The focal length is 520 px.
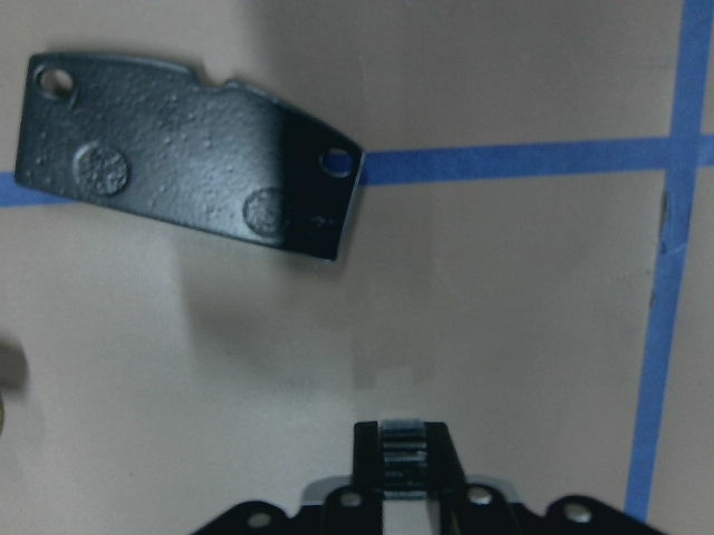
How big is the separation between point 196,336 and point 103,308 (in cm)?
2.9

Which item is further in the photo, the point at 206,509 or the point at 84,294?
the point at 206,509

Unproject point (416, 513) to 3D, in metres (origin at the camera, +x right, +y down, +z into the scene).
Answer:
(0.021, 0.091, 0.193)

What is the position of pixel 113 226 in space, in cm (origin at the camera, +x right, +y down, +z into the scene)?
(-7.3, -1.3, 15.3)

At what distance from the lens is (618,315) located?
0.582 ft

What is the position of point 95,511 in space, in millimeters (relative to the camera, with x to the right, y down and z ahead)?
(-92, 84, 180)

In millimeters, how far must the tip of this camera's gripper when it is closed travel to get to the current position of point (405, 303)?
47

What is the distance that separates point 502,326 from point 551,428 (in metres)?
0.046

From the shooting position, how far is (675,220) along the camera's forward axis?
0.555 ft

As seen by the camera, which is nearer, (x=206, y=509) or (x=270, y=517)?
(x=270, y=517)

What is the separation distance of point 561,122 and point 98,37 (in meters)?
0.133

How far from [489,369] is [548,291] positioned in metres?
0.033

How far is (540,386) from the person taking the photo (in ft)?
0.598

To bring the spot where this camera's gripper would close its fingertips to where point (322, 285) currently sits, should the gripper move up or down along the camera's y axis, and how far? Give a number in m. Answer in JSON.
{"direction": "up", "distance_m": 0.052}

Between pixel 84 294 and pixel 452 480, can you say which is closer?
pixel 452 480

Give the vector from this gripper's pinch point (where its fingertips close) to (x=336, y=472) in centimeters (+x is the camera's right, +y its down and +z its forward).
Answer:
(-2.1, 1.5, 2.4)

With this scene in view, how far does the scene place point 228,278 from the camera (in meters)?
0.160

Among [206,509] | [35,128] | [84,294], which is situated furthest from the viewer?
[206,509]

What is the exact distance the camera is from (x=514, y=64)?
5.92 inches

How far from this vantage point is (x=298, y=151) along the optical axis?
0.466ft

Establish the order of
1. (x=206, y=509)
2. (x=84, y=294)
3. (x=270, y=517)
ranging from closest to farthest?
(x=270, y=517) < (x=84, y=294) < (x=206, y=509)

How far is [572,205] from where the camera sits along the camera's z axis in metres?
0.164

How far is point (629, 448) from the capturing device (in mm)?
194

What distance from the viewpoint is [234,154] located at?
14.0 cm

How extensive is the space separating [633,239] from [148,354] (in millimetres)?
161

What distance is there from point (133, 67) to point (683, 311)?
0.189 meters

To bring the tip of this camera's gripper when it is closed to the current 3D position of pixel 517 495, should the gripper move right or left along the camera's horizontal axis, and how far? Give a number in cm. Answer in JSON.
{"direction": "right", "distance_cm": 4.5}
